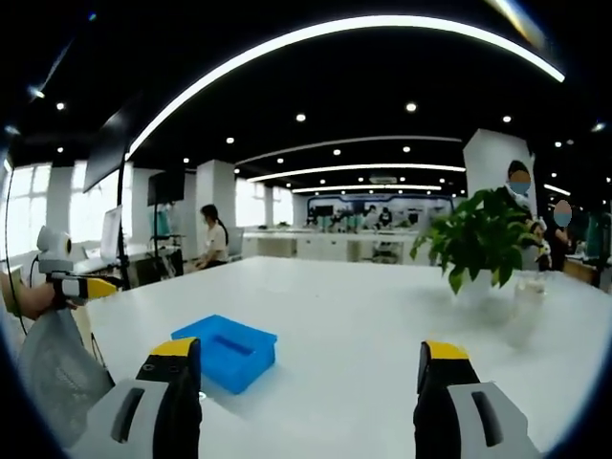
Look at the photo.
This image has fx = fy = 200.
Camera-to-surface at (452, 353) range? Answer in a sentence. The camera is separated from the surface at (452, 353) by 0.08 m.
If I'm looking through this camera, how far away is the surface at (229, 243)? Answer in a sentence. From the viewpoint of this photo, the surface at (229, 243) is 2.42 m away.
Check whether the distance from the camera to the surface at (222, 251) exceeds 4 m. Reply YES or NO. NO
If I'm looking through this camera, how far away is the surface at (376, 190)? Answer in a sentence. Looking through the camera, the surface at (376, 190) is about 4.70 m away.
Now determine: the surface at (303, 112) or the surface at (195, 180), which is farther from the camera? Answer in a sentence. Checking the surface at (303, 112) against the surface at (195, 180), the farther from the camera turns out to be the surface at (195, 180).
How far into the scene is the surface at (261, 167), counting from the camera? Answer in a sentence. The surface at (261, 167) sits 4.90 m from the camera.
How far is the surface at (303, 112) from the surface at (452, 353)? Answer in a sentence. The distance of the surface at (303, 112) from the surface at (452, 353) is about 3.29 m.
